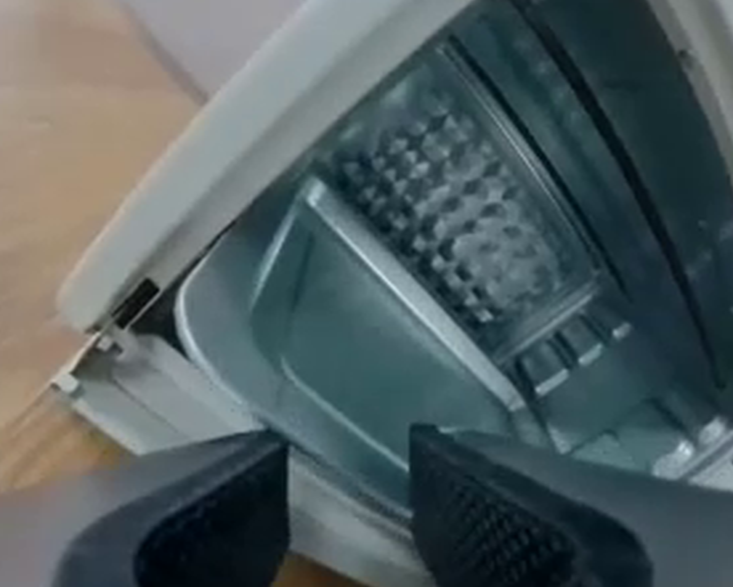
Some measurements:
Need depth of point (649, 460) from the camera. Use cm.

25.3 centimetres

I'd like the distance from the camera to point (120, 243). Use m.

0.110 metres

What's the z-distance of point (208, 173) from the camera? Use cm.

10.0 centimetres

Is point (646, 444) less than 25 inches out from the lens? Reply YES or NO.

YES

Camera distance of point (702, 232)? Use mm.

158 millimetres

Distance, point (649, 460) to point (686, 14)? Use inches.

11.3 inches

